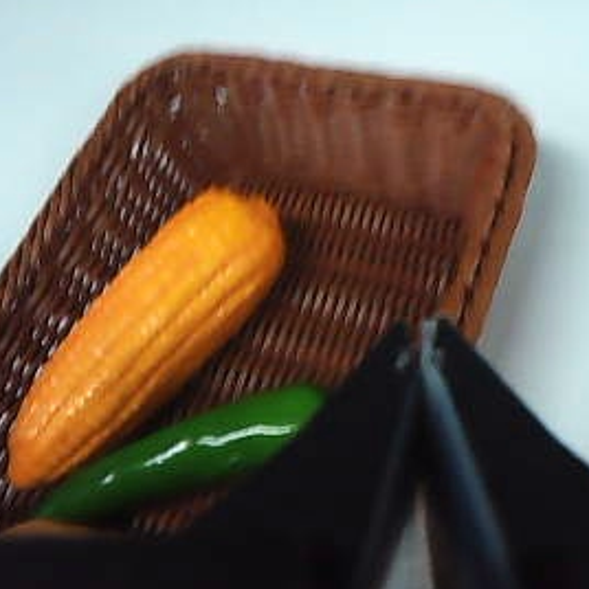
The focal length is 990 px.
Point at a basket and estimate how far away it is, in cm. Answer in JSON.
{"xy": [396, 179], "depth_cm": 44.1}
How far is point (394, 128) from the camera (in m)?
0.426
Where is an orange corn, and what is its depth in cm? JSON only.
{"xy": [196, 280], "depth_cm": 38.5}
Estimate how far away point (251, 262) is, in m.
0.394
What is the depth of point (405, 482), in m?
0.105
